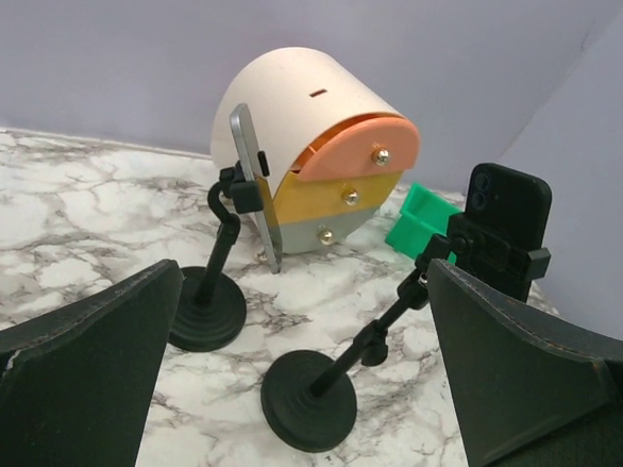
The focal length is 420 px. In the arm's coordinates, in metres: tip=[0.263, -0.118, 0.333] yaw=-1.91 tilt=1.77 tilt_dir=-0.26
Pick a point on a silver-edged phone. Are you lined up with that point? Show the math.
Silver-edged phone: at (241, 126)
Spot straight below the gripper: below the picture
Offset right in the picture ~ -0.036 m
Offset up in the picture ~ 0.195 m
Picture right, in the arm's axes = (cos(yaw), sin(yaw)) = (cos(-1.91), sin(-1.91)) = (-0.333, -0.943)
Picture up, in the arm's axes = (-sin(yaw), cos(yaw)) = (0.943, -0.333)
Move = offset right * picture right + offset up * picture up = -0.036 * (-0.333, -0.943) + 0.195 * (0.943, -0.333) = (0.196, -0.031) m
Target = tip + move = (0.263, -0.118) + (0.196, -0.031) = (0.459, -0.149) m
Length of the move = sqrt(0.196**2 + (-0.031)**2) = 0.198 m
Lined up (within 0.02 m)? 0.198 >= 0.02, so no
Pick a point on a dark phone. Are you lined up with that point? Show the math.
Dark phone: at (508, 200)
Spot straight below the gripper: below the picture
Offset right in the picture ~ 0.178 m
Offset up in the picture ~ 0.163 m
Picture right, in the arm's axes = (cos(yaw), sin(yaw)) = (cos(-1.91), sin(-1.91)) = (-0.333, -0.943)
Picture up, in the arm's axes = (-sin(yaw), cos(yaw)) = (0.943, -0.333)
Move = offset right * picture right + offset up * picture up = 0.178 * (-0.333, -0.943) + 0.163 * (0.943, -0.333) = (0.094, -0.222) m
Target = tip + move = (0.263, -0.118) + (0.094, -0.222) = (0.357, -0.340) m
Length of the move = sqrt(0.094**2 + (-0.222)**2) = 0.241 m
Lined up (within 0.02 m)? 0.241 >= 0.02, so no
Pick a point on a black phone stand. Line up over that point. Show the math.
Black phone stand: at (208, 322)
Spot straight below the gripper: below the picture
Offset right in the picture ~ -0.002 m
Offset up in the picture ~ 0.193 m
Picture right, in the arm's axes = (cos(yaw), sin(yaw)) = (cos(-1.91), sin(-1.91)) = (-0.333, -0.943)
Picture up, in the arm's axes = (-sin(yaw), cos(yaw)) = (0.943, -0.333)
Move = offset right * picture right + offset up * picture up = -0.002 * (-0.333, -0.943) + 0.193 * (0.943, -0.333) = (0.183, -0.062) m
Target = tip + move = (0.263, -0.118) + (0.183, -0.062) = (0.446, -0.180) m
Length of the move = sqrt(0.183**2 + (-0.062)**2) = 0.193 m
Lined up already (within 0.02 m)? 0.193 >= 0.02, so no
